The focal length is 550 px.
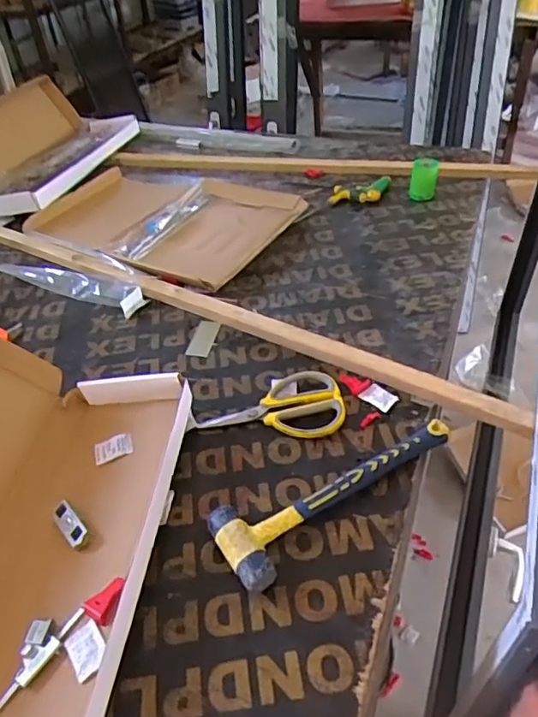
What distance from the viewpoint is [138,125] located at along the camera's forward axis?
128.2 centimetres

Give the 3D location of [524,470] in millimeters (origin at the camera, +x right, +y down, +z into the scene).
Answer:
(667, 292, 1442)

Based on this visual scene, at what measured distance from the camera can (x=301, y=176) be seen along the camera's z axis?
1086 mm

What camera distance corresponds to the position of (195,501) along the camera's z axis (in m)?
0.541

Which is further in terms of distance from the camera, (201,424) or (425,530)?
(425,530)

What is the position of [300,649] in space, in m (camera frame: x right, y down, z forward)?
(0.024, 0.227, 0.430)

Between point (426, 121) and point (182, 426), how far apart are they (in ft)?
5.742

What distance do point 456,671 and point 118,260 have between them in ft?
3.202

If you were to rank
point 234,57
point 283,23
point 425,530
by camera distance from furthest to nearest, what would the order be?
point 234,57 > point 283,23 > point 425,530

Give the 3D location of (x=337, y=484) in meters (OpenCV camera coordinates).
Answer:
(0.065, 0.119, 0.520)

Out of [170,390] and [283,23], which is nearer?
[170,390]

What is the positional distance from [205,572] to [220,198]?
72.9 cm

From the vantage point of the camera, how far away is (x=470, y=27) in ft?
5.620

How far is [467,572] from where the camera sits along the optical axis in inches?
45.77

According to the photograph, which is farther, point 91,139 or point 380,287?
point 91,139

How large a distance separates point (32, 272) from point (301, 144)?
665 mm

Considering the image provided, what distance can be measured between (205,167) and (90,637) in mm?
936

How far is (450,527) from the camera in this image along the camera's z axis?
1416mm

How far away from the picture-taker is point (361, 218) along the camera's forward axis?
94.5 centimetres

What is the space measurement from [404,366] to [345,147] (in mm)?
728

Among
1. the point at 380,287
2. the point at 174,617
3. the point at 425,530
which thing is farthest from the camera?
the point at 425,530

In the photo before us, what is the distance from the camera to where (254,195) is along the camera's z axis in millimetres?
1019

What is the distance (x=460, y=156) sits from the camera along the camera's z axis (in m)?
1.119
